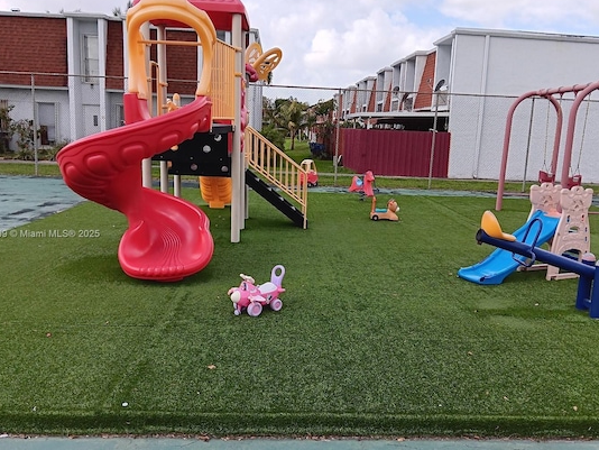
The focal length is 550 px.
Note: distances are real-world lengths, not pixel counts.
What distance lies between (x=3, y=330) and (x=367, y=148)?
17.4 meters

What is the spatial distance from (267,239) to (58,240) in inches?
124

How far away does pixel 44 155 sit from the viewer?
2168 cm

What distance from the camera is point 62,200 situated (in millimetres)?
12614

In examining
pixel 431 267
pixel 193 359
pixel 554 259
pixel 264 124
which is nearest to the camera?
pixel 193 359

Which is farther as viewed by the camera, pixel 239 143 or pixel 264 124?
pixel 264 124

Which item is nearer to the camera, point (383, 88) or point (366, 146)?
point (366, 146)

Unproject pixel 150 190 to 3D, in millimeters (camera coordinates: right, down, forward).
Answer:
(-1824, -426, 6860)

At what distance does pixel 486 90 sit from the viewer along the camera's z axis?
20.6 meters

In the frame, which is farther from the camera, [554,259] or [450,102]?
[450,102]

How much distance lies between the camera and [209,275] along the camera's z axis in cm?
675

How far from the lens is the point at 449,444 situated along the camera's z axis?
3308 millimetres

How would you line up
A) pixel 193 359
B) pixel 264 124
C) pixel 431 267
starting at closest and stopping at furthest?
pixel 193 359, pixel 431 267, pixel 264 124

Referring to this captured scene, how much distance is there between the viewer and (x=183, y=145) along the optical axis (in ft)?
27.7

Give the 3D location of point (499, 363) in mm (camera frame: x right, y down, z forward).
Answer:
(1599, 1102, 4356)

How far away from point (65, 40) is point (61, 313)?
20.2 meters

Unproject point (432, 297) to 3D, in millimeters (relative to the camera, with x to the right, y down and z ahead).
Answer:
(1473, 808, 6076)

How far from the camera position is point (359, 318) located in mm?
5346

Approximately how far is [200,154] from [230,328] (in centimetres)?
407

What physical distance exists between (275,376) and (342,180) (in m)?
15.1

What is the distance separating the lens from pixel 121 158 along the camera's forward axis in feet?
19.3

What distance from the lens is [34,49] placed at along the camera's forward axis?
22386 mm

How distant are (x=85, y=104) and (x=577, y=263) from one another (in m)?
21.3
